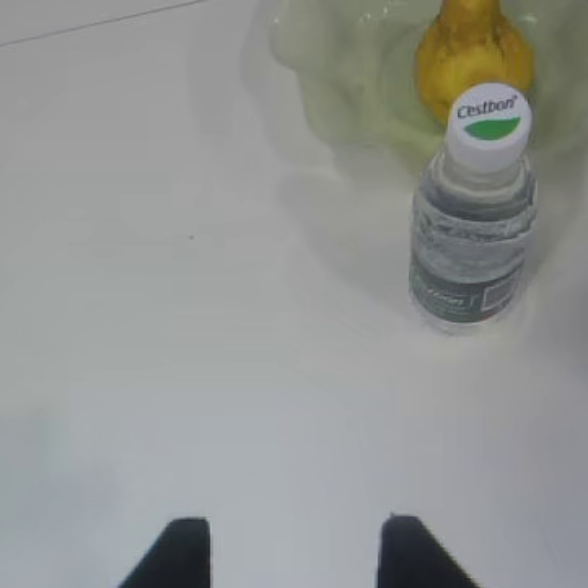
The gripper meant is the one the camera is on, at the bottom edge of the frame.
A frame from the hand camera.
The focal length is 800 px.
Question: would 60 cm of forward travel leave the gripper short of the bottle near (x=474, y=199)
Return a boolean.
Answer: false

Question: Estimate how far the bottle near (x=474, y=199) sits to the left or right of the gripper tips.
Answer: 8.1 cm to the right

